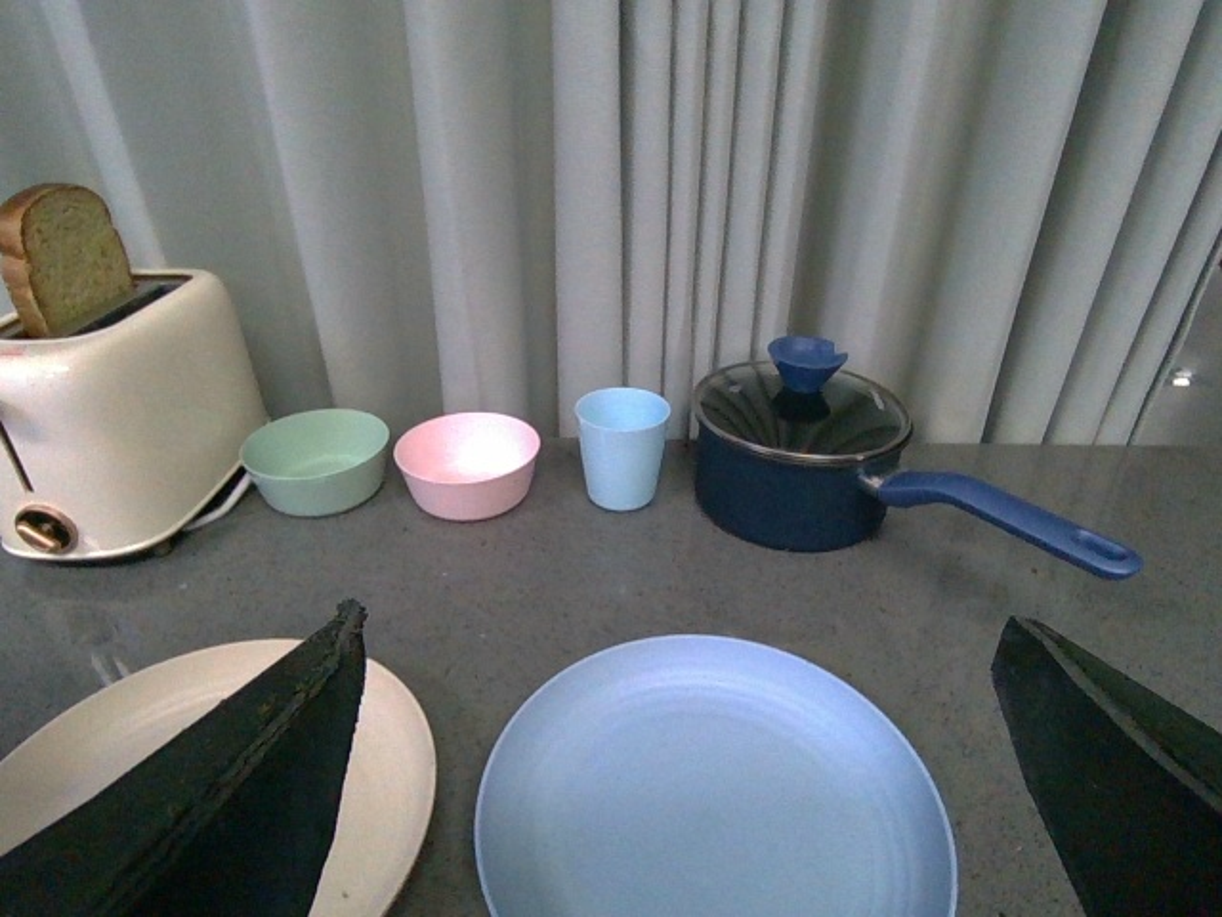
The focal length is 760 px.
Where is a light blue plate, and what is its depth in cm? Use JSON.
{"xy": [680, 774], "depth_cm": 39.7}
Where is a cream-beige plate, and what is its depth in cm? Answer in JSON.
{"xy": [117, 726], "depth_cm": 40.1}
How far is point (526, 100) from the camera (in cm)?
59.6
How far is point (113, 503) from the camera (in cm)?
51.7
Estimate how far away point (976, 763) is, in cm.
41.1
